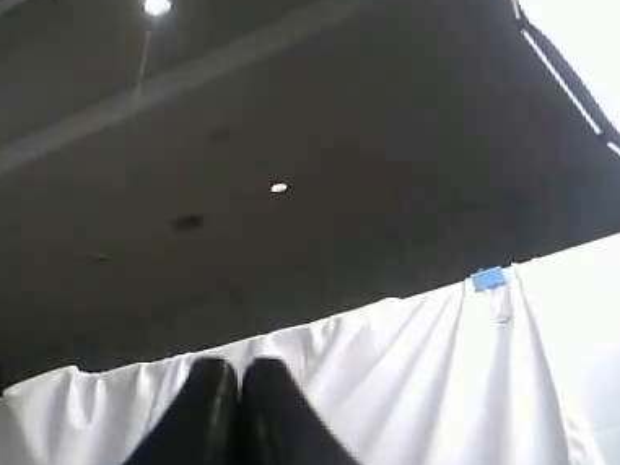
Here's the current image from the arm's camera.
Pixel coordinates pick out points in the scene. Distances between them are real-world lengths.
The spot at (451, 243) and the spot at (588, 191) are 0.61 m apart.
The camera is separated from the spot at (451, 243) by 3.76 m.
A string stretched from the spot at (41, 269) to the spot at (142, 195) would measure 0.88 m.
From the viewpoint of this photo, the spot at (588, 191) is 3.59 m away.
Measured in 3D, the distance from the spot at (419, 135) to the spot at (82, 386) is 2.10 m.
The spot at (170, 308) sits 4.48 m from the camera.
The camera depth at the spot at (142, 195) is 3.42 m.
